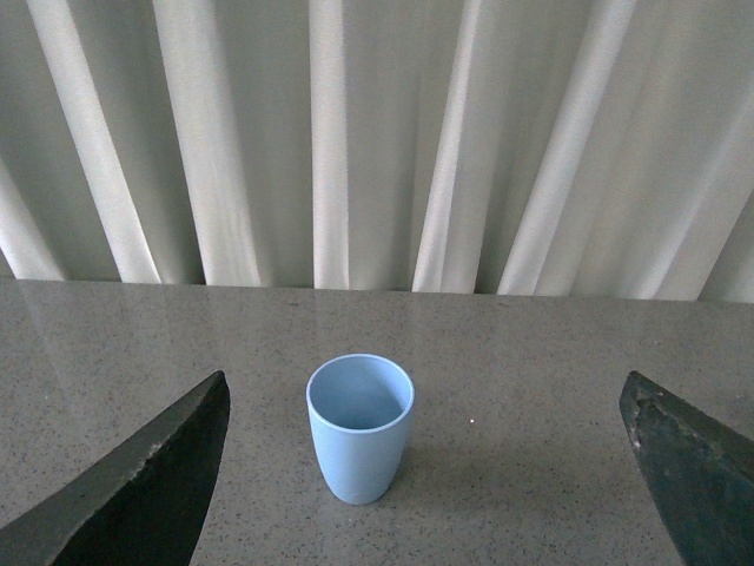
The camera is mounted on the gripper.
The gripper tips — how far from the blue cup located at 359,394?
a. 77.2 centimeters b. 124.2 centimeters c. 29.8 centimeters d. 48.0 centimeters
c.
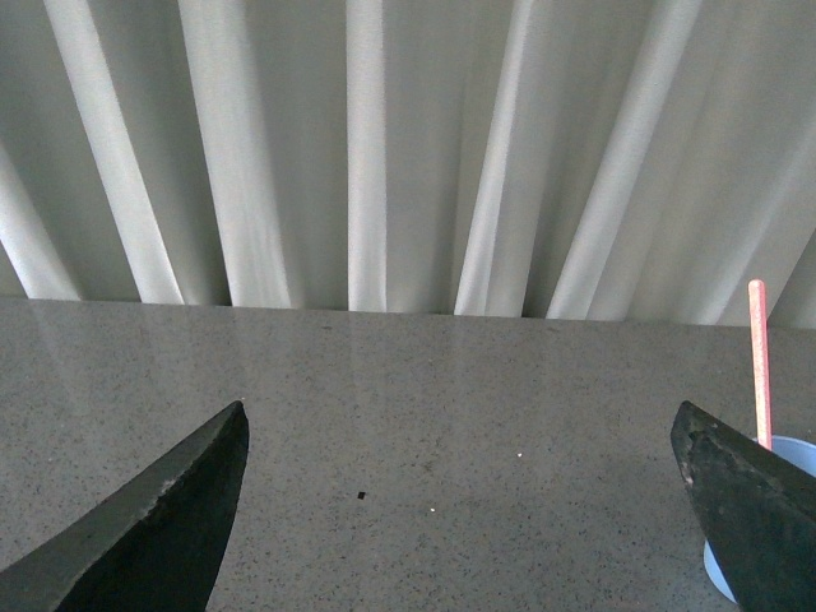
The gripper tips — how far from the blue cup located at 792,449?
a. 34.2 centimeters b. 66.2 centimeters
a.
